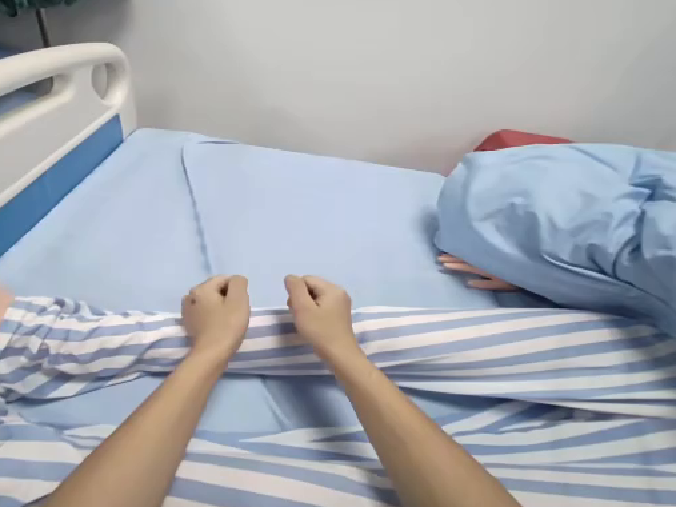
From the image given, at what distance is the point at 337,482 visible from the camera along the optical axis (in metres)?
0.369

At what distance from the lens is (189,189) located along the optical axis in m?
0.728

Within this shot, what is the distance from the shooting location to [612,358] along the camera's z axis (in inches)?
23.38

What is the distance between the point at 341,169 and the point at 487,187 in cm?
35.6

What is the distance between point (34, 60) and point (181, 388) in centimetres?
56.5

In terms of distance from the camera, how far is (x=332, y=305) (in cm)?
41.7

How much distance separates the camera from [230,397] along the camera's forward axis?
474 mm

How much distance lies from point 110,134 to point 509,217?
2.392 feet

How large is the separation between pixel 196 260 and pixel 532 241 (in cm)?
47.4

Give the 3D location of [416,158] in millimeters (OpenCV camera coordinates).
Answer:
(252, -427, 1444)

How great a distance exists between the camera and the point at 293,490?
1.157ft

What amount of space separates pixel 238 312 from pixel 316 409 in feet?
0.638

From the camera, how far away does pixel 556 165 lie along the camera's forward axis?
0.665m

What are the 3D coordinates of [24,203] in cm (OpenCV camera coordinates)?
(-45.1, -9.3, 51.7)

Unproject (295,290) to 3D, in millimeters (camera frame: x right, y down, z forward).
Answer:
(-48, 49, 430)

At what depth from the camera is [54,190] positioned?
0.587 meters

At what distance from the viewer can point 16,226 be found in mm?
518
